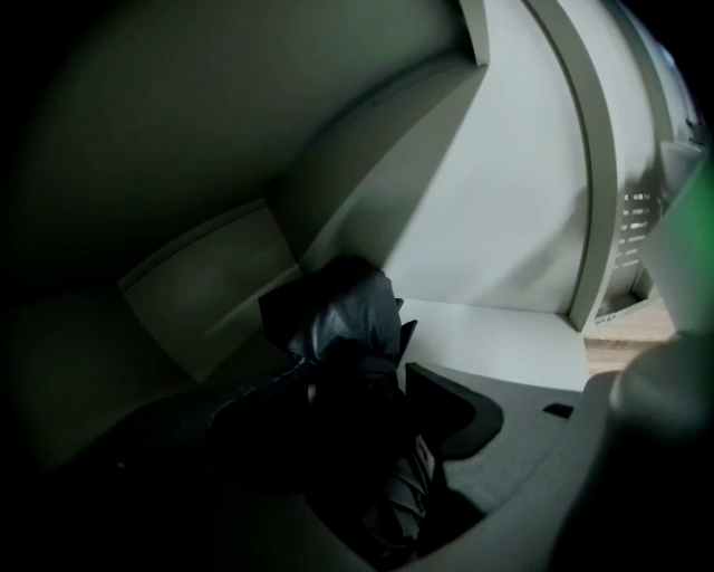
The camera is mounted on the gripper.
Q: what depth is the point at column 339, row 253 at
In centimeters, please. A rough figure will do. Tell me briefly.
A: 23 cm.
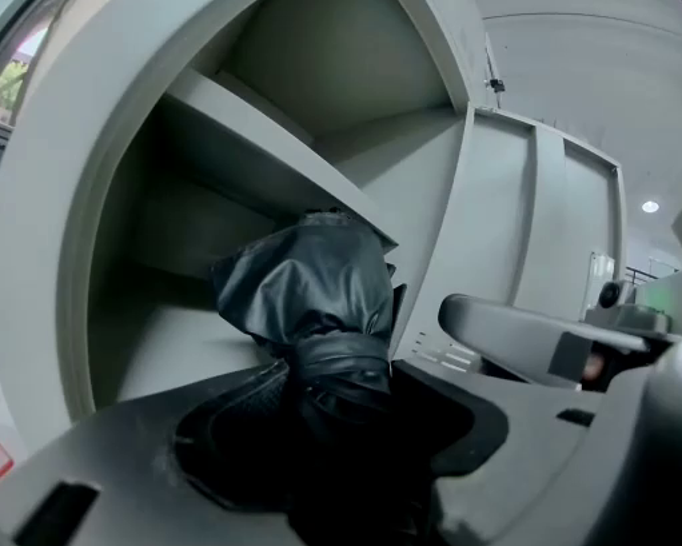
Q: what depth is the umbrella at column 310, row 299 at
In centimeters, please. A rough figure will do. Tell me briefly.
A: 11 cm.
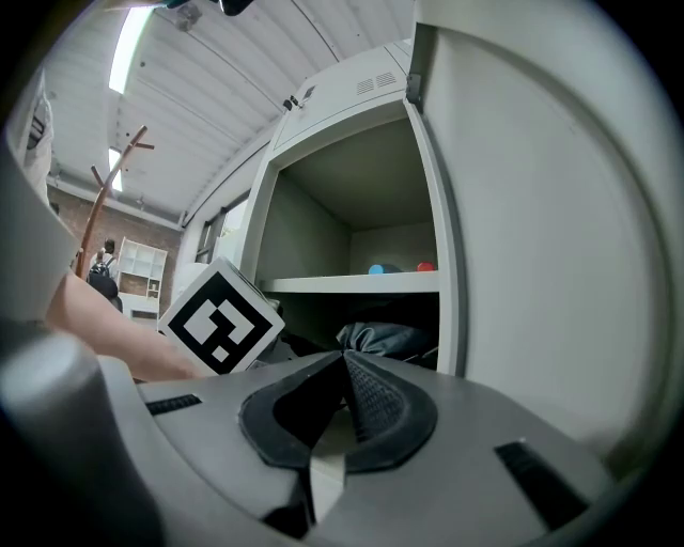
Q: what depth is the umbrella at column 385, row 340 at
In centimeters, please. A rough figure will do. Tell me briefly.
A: 17 cm.
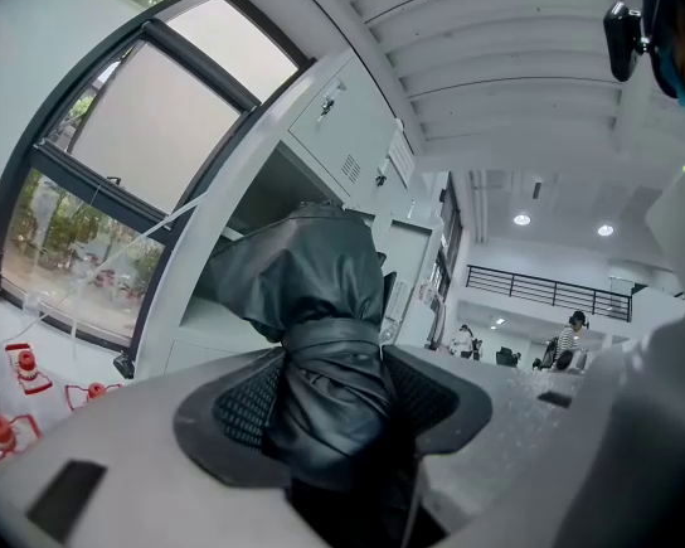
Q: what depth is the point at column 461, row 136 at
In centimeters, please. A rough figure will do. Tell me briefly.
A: 135 cm.
